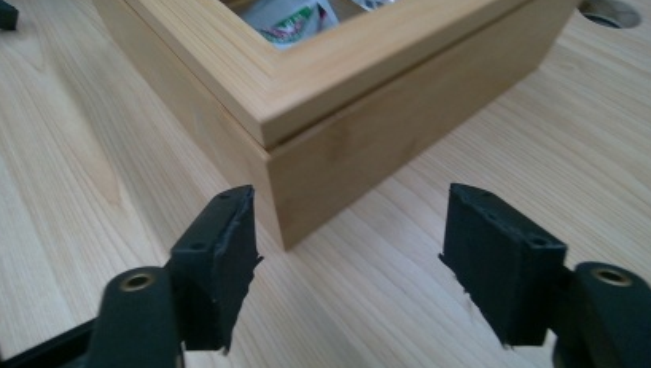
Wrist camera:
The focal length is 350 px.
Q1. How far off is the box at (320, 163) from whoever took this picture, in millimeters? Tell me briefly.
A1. 134 mm from the camera.

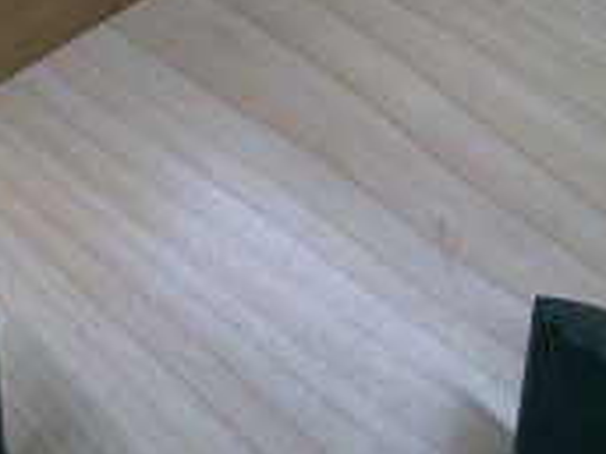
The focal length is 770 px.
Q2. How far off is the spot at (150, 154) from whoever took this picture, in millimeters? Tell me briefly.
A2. 129 mm from the camera.

